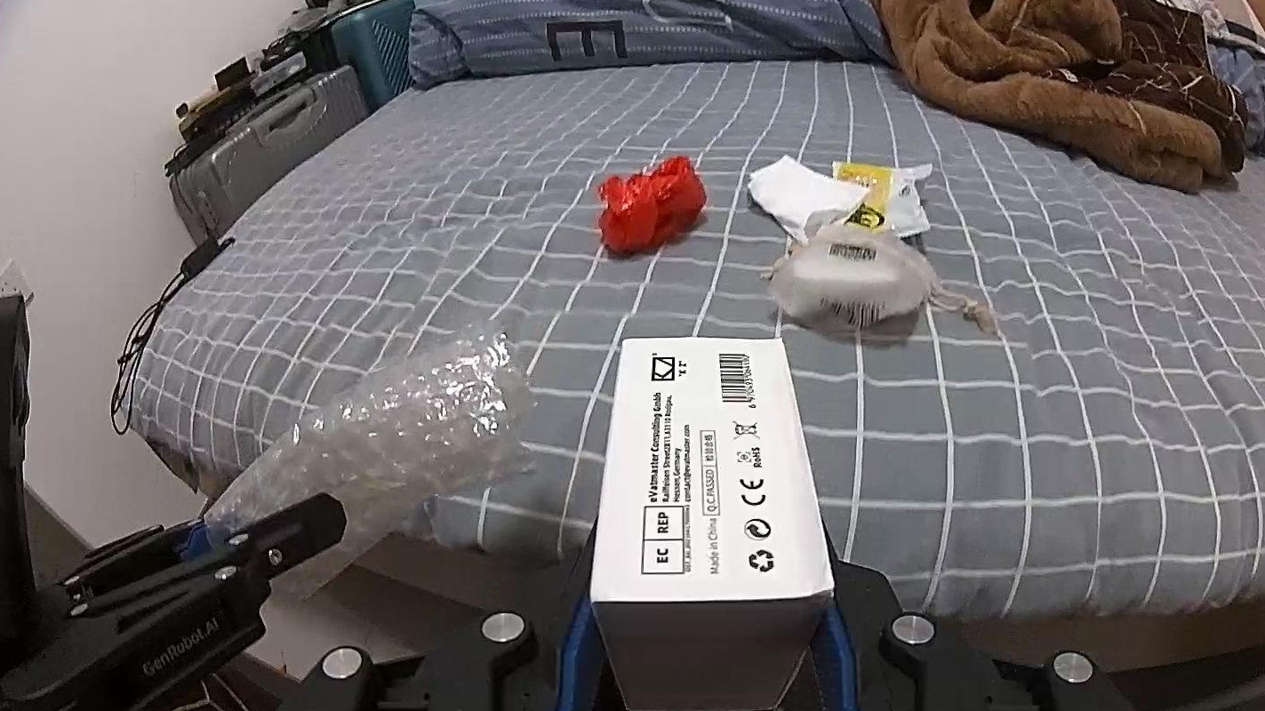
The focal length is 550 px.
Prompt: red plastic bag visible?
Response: yep

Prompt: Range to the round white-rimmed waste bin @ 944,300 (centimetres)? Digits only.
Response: not in this picture

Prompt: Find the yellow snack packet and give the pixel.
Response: 882,203

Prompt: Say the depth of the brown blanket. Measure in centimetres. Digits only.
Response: 57

